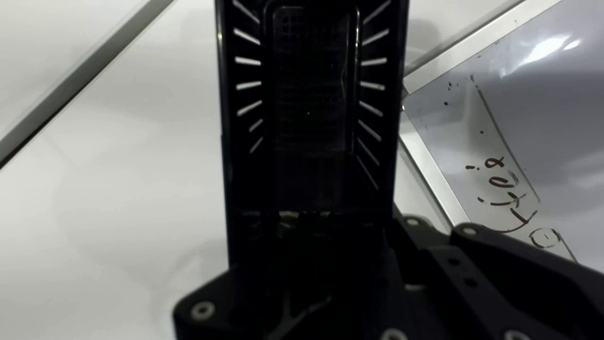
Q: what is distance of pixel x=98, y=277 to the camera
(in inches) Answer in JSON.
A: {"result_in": 13}
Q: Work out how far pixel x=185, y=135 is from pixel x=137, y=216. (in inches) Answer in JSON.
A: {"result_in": 3}
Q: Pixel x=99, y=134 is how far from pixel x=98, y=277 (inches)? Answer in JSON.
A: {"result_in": 5}
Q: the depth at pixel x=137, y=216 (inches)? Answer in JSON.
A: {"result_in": 12}
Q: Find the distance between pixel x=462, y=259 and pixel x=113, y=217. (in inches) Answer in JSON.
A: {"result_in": 12}
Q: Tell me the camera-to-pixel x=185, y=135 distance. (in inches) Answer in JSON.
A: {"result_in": 11}
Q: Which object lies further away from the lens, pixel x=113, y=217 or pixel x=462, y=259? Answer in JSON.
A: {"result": "pixel x=113, y=217"}
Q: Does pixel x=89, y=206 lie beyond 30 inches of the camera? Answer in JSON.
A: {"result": false}
